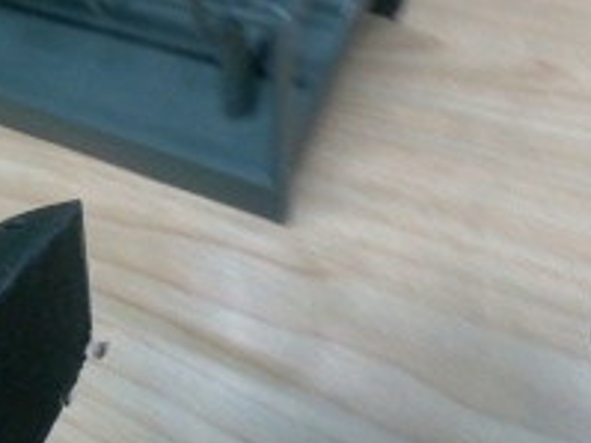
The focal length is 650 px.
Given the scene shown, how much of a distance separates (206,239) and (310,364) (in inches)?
1.69

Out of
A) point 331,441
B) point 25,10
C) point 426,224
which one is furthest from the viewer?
point 25,10

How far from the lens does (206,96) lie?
0.17m

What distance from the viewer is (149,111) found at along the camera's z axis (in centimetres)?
16.9

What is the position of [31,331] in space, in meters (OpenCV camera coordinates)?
(-0.032, 0.013, 0.076)

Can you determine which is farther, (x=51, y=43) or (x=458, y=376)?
(x=51, y=43)

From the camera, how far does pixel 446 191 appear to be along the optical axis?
0.17 metres

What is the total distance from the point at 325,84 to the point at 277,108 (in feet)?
0.09

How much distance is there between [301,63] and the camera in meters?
0.16

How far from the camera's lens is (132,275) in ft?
0.52

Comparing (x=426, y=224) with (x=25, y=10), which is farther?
(x=25, y=10)

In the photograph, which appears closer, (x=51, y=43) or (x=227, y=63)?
(x=227, y=63)

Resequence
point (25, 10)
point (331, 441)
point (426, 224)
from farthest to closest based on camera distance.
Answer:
point (25, 10) → point (426, 224) → point (331, 441)

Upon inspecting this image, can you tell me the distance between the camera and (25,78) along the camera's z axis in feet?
0.59

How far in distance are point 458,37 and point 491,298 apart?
9.8 centimetres

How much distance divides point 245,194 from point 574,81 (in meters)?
0.11

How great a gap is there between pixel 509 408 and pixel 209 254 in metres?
0.08

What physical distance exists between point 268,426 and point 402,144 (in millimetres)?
88

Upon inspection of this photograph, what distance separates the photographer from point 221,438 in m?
0.13

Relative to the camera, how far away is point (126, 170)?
177 mm

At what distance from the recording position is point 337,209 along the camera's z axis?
16.9cm

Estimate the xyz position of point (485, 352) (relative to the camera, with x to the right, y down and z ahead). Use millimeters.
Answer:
(42, 29, 144)

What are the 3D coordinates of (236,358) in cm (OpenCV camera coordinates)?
(-1.3, 3.0, 14.4)
